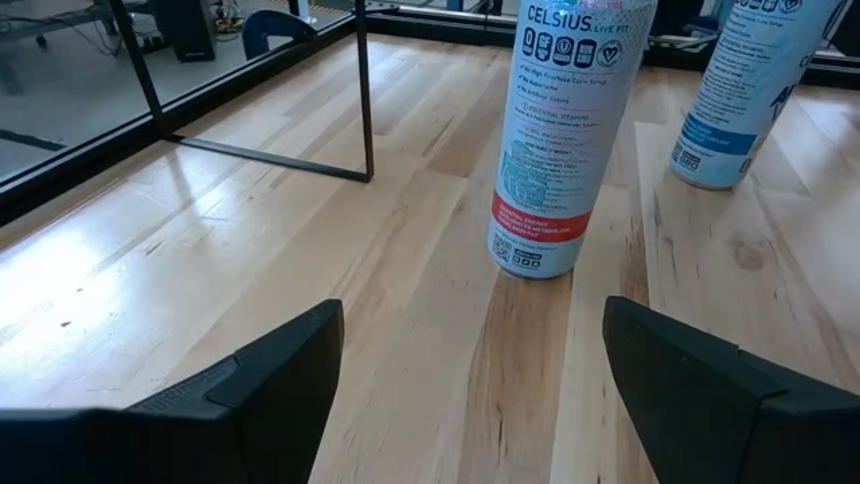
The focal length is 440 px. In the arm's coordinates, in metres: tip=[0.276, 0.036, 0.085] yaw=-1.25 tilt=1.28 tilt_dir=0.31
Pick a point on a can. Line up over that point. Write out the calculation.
Can: pixel (581, 35)
Spot straight below the gripper: below the picture
Gap right in the picture ≈ 0.047 m
Gap up in the picture ≈ 0.112 m
Picture right, in the arm's axes = (cos(yaw), sin(yaw)) = (cos(-1.25), sin(-1.25)) = (0.315, -0.949)
Picture up, in the arm's axes = (-sin(yaw), cos(yaw)) = (0.949, 0.315)
Move = gap right * picture right + gap up * picture up = 0.047 * (0.315, -0.949) + 0.112 * (0.949, 0.315) = (0.121, -0.009) m
New position = tip + move = (0.276, 0.036) + (0.121, -0.009) = (0.397, 0.027) m
Distance to move = sqrt(0.121^2 + (-0.009)^2) = 0.121 m
Lined up before moving (within 0.02 m)? 0.121 >= 0.02, so no
